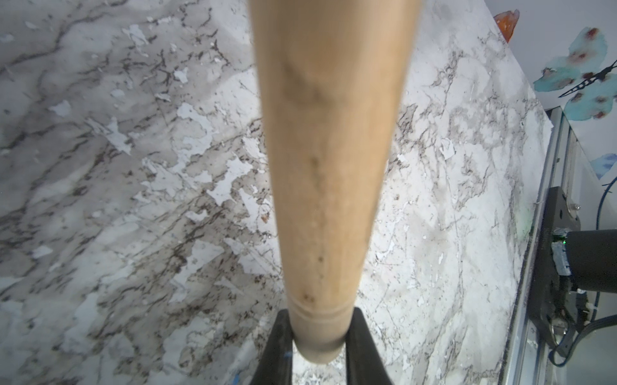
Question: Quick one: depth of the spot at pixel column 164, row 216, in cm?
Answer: 9.8

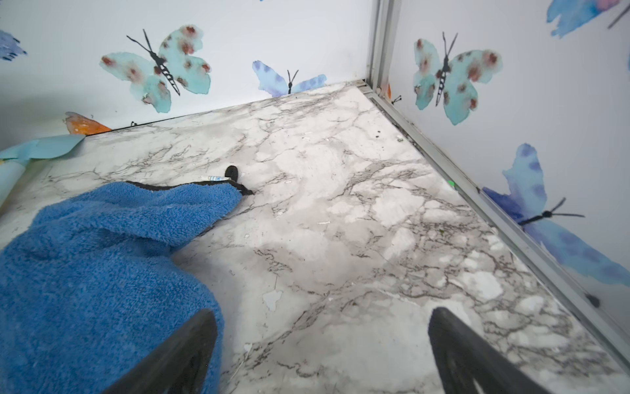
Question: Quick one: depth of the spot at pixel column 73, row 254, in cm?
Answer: 13.9

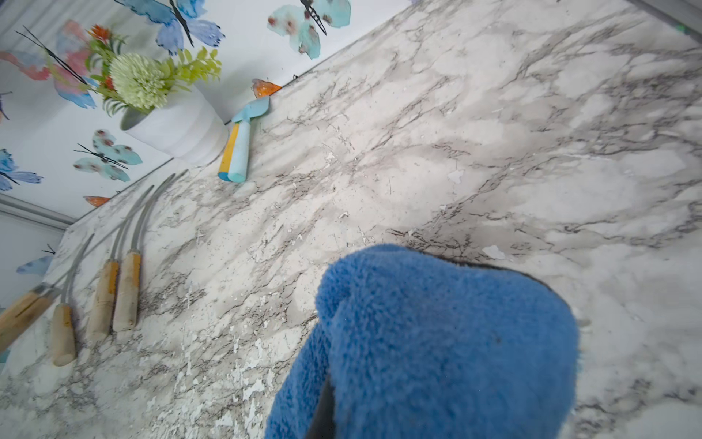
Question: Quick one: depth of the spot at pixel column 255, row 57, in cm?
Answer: 45.2

